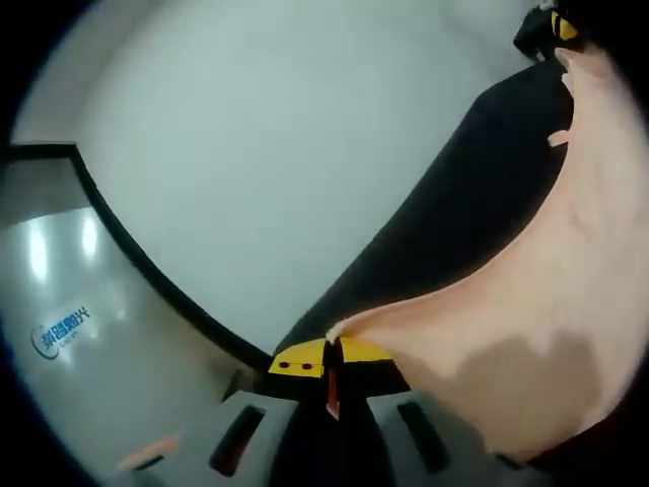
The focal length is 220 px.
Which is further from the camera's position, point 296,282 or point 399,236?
point 296,282

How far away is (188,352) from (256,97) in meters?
0.781

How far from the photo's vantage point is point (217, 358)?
0.548 metres

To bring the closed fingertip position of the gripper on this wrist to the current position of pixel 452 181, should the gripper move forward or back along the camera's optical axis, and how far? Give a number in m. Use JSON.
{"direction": "forward", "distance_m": 0.248}

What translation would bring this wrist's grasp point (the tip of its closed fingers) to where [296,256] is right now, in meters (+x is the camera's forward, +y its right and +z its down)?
(0.475, -0.092, -0.013)

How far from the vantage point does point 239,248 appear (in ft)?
1.919

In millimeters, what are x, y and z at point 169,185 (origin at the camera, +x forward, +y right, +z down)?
(533, -518, -186)

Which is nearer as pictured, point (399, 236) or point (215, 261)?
point (399, 236)

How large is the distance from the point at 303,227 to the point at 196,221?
33.7 centimetres

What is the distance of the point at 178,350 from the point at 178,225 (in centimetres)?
38.8

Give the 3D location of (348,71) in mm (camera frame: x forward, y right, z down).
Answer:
(481, 53, -501)

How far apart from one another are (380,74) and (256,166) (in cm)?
46.4

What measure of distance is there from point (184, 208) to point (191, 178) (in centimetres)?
9.7

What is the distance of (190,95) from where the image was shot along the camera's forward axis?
0.470 meters

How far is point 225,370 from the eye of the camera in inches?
20.89

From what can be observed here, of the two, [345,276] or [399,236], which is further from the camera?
[345,276]

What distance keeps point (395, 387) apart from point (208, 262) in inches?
26.02

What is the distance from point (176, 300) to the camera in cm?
57.5

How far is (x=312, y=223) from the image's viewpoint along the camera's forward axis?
58.4 centimetres

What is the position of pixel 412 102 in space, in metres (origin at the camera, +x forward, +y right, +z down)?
(0.509, 0.245, -0.418)

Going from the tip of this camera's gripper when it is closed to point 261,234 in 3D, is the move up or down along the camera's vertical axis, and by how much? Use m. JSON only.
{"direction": "up", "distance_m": 0.073}

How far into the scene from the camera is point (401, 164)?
55.9cm

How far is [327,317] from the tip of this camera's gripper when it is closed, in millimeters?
380

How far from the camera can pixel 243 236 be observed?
0.579m

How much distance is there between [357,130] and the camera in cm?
53.2
